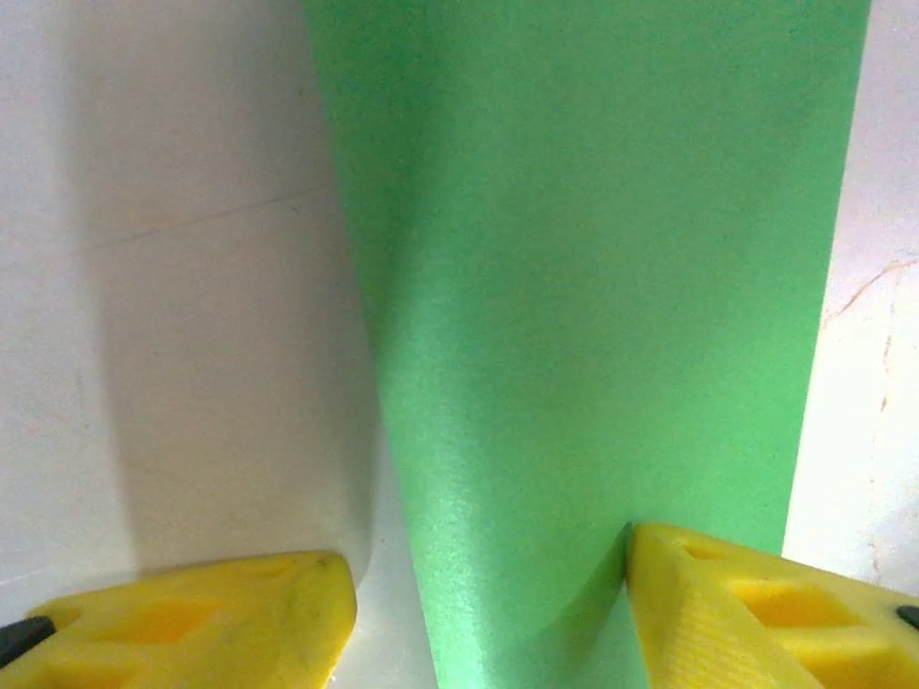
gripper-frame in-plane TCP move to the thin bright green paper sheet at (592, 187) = right 1.6 cm, then up 5.8 cm
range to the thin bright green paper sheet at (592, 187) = 7.7 cm
